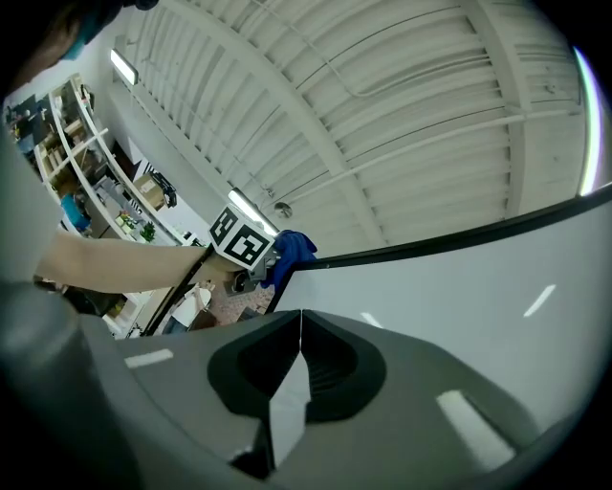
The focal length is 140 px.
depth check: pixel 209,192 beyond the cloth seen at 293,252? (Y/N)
Y.

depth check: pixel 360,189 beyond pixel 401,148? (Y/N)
Y.

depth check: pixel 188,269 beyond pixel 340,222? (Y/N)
N.

